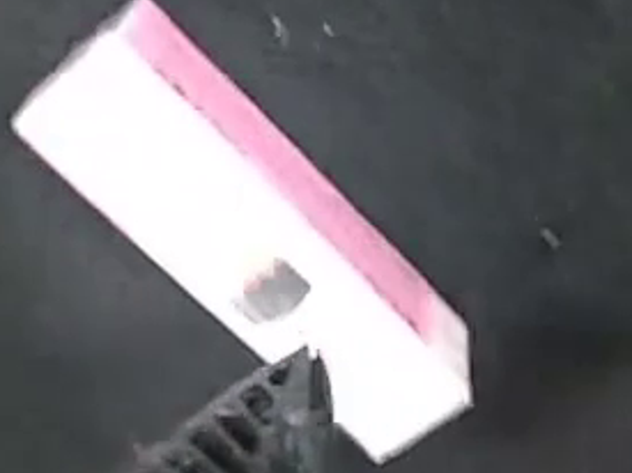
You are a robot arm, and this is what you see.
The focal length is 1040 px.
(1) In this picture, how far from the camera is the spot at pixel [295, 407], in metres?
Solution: Roughly 0.119 m.
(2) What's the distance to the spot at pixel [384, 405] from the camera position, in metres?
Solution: Roughly 0.141 m.
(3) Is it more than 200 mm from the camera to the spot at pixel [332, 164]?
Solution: No.
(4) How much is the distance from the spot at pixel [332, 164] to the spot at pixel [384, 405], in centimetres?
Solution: Roughly 3.4 cm.
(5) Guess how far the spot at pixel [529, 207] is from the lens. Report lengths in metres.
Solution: Roughly 0.135 m.
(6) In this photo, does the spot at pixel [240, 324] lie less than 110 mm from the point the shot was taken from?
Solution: No.
